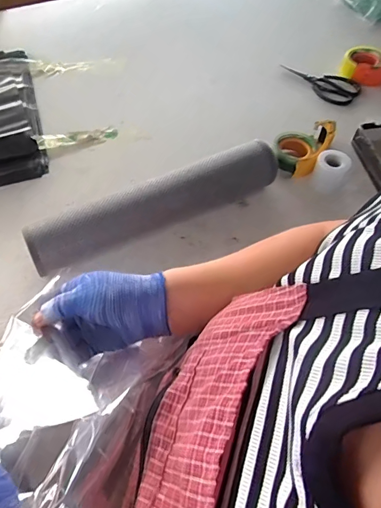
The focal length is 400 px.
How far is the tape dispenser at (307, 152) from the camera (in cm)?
88.5
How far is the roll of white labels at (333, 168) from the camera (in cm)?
82.3
